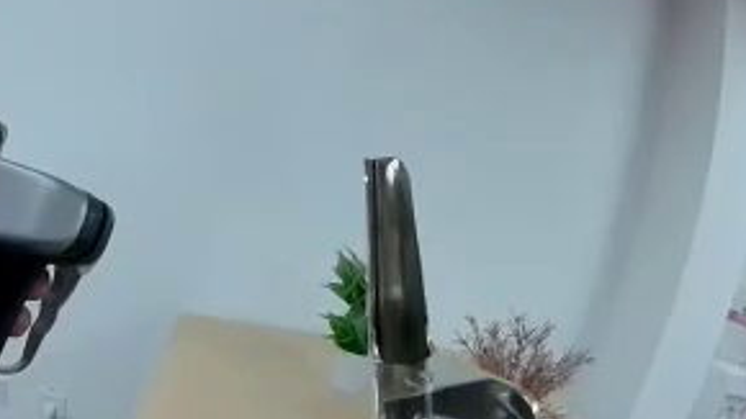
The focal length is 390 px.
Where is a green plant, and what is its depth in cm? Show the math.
Position in the image: (345, 327)
Opposite edges: (345, 250), (345, 350)
Apparent size = 350 − 250 = 100 px
True size ≈ 20.1 cm
Depth = focal length × true size ÷ apparent size = 390 × 20.1 ÷ 100 = 78.4 cm
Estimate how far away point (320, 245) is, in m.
1.015
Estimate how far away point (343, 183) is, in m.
1.004
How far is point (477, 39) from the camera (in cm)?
104.1
